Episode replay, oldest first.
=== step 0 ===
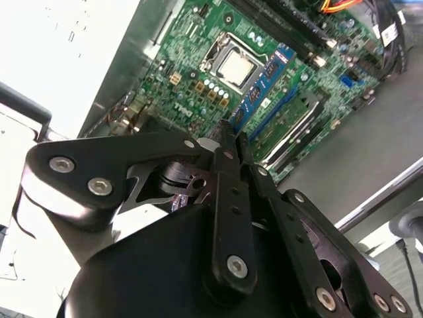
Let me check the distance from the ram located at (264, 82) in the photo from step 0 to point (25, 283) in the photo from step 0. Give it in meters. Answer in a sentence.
Going straight from the ram located at (264, 82) in the photo from step 0 to point (25, 283) in the photo from step 0 covers 2.293 metres.
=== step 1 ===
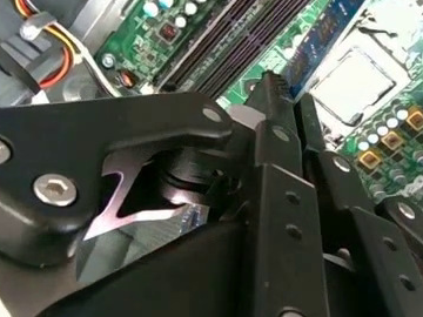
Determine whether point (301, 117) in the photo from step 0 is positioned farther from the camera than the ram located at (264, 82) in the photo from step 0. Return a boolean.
True
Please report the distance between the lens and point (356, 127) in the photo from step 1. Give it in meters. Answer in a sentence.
From where the picture was taken, point (356, 127) in the photo from step 1 is about 0.269 metres away.
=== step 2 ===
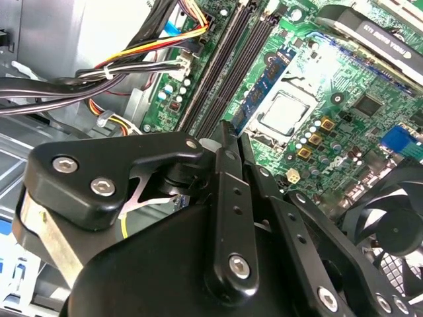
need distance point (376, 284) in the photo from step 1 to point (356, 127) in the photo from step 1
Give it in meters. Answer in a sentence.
As the crow flies, point (376, 284) in the photo from step 1 to point (356, 127) in the photo from step 1 is 0.199 metres.
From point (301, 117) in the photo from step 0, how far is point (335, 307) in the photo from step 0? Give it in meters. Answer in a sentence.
The segment joining point (301, 117) in the photo from step 0 and point (335, 307) in the photo from step 0 has a length of 0.230 metres.
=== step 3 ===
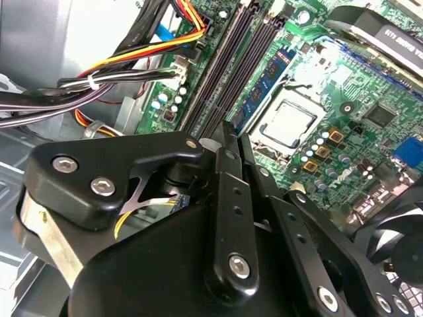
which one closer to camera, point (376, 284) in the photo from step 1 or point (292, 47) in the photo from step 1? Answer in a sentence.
From the camera's viewpoint, the closer of point (376, 284) in the photo from step 1 and point (292, 47) in the photo from step 1 is point (376, 284) in the photo from step 1.
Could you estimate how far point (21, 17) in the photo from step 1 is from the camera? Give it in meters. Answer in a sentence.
From where the picture was taken, point (21, 17) in the photo from step 1 is about 0.234 metres away.
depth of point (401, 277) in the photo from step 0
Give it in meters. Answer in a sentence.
The photo places point (401, 277) in the photo from step 0 at a depth of 0.514 metres.
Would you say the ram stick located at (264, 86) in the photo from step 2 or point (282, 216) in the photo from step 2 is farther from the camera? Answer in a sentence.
Of the ram stick located at (264, 86) in the photo from step 2 and point (282, 216) in the photo from step 2, the one sitting further away is the ram stick located at (264, 86) in the photo from step 2.
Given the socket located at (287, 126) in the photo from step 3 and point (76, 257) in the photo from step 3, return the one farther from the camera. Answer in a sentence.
Ranking the socket located at (287, 126) in the photo from step 3 and point (76, 257) in the photo from step 3 by depth, the farther comes out as the socket located at (287, 126) in the photo from step 3.
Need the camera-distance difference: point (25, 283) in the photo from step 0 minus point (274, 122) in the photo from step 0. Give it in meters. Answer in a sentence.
The distance from the camera to point (25, 283) in the photo from step 0 exceeds that to point (274, 122) in the photo from step 0 by 1.468 metres.
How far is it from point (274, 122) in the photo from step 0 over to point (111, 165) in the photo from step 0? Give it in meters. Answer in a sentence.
The Euclidean distance from point (274, 122) in the photo from step 0 to point (111, 165) in the photo from step 0 measures 0.267 metres.
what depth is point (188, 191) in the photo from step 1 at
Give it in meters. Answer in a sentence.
The z-distance from the camera to point (188, 191) in the photo from step 1 is 0.116 metres.
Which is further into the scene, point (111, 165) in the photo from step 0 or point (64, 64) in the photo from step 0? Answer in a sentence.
Between point (111, 165) in the photo from step 0 and point (64, 64) in the photo from step 0, the object deeper in the scene is point (64, 64) in the photo from step 0.
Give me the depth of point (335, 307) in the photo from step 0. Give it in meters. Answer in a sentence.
The depth of point (335, 307) in the photo from step 0 is 0.066 metres.
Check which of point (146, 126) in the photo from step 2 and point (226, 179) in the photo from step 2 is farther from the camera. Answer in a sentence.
Seen from the camera, of point (146, 126) in the photo from step 2 and point (226, 179) in the photo from step 2 the further one is point (146, 126) in the photo from step 2.
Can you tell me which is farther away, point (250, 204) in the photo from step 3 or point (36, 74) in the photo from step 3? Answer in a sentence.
For point (250, 204) in the photo from step 3 versus point (36, 74) in the photo from step 3, the deeper object is point (36, 74) in the photo from step 3.
